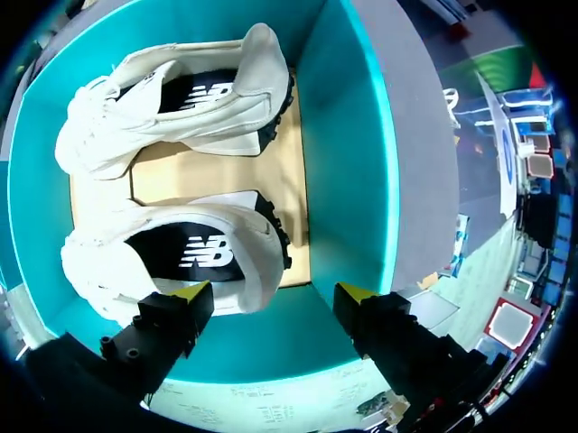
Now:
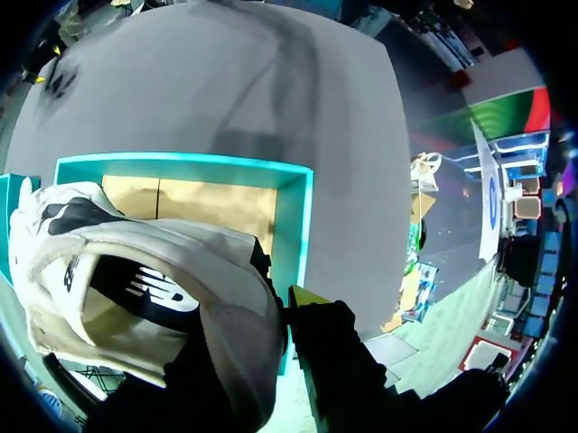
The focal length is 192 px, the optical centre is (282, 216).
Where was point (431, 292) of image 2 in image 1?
[463, 244]
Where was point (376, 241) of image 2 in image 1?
[427, 148]
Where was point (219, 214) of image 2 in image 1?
hidden
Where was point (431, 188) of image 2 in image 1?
[454, 124]
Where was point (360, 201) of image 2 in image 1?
[400, 96]
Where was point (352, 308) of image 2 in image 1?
[415, 242]
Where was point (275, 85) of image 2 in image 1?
out of view
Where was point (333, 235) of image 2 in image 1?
hidden
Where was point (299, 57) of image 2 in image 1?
out of view
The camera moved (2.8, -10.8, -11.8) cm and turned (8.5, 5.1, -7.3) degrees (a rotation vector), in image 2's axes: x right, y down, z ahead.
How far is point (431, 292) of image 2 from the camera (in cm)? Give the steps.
Same point in image 1: (463, 244)
Lens distortion: too large to triangulate
Depth by eye: about 112.8 cm
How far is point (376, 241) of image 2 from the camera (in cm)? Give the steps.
Same point in image 1: (427, 148)
Lens distortion: too large to triangulate
Depth by eye: about 40.7 cm
